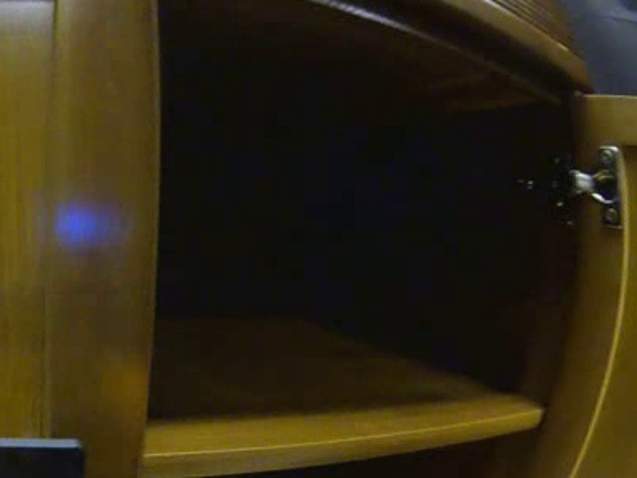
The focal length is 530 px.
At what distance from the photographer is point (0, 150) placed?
0.421 feet

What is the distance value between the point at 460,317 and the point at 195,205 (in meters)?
0.245

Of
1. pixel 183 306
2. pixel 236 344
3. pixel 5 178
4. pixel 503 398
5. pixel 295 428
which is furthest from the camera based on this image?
pixel 183 306

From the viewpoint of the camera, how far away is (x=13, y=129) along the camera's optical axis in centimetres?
13.0

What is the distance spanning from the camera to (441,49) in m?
0.235

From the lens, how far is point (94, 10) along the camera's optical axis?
138mm

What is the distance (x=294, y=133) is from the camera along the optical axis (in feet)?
1.589

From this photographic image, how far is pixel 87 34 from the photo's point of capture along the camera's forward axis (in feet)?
0.450

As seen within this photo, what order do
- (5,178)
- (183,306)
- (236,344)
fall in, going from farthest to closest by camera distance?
(183,306) → (236,344) → (5,178)

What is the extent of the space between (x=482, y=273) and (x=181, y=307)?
0.856 ft

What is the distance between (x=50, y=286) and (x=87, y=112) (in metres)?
0.061

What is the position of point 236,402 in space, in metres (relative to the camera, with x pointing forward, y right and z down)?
(0.216, -0.034, 0.081)

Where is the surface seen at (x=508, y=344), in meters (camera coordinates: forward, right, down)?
(0.311, 0.127, 0.063)

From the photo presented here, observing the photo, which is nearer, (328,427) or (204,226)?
(328,427)

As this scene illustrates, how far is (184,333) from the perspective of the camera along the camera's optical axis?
1.190 ft

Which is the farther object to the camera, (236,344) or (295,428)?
(236,344)

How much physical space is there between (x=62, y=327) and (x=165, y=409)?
3.11 inches

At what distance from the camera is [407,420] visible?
0.221 metres

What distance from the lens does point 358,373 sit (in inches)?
11.78

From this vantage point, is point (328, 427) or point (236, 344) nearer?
point (328, 427)

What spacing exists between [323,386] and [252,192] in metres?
0.260

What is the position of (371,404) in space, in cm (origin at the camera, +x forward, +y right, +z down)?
(23.9, 3.0, 8.5)

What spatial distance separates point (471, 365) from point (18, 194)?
300 millimetres
